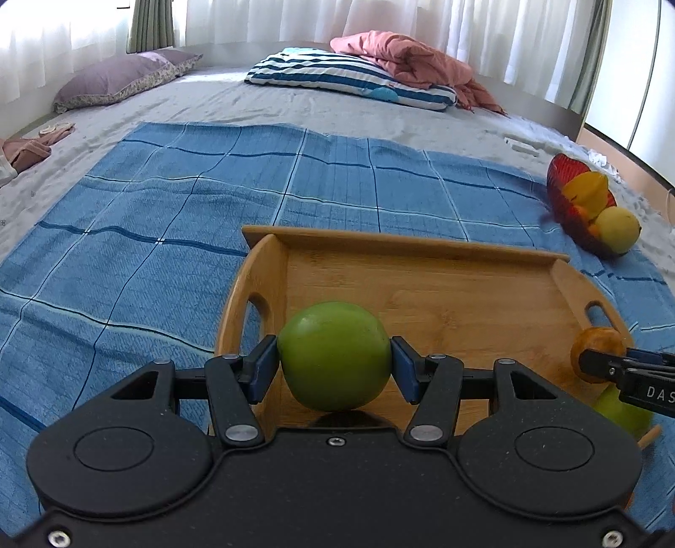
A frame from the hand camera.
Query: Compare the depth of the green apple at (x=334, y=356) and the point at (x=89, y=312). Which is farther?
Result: the point at (x=89, y=312)
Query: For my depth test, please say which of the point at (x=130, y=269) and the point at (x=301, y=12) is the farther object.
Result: the point at (x=301, y=12)
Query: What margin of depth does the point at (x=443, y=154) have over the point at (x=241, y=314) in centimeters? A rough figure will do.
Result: about 33 centimeters
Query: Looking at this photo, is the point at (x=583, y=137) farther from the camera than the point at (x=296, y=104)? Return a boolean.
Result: true
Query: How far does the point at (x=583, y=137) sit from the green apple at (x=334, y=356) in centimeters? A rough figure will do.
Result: about 183 centimeters
